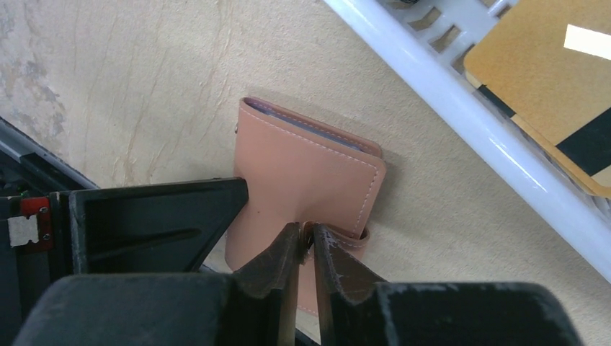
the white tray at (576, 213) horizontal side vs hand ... Right
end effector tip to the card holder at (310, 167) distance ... 3.1 cm
